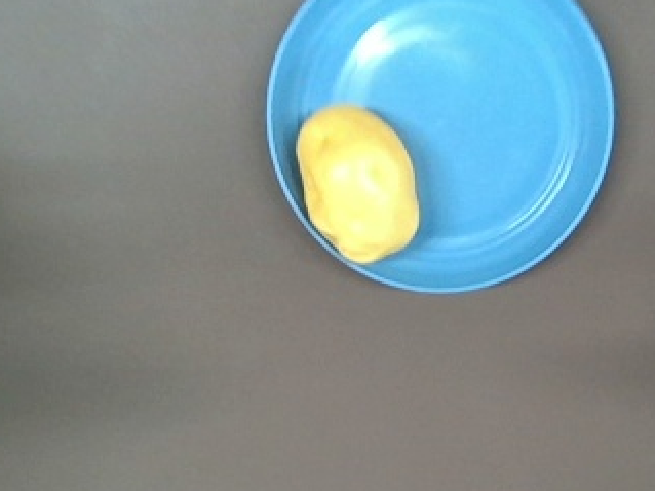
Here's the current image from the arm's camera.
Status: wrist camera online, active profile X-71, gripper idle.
> Distance, the spot at pixel (270, 83) to the plate @ (514, 58)?
141mm
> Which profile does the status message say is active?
The active profile is X-71.
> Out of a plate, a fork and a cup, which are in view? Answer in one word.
Plate
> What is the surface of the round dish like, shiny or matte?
It is smooth and shiny, with bright reflections on it.
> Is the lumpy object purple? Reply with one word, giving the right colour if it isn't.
Yellow
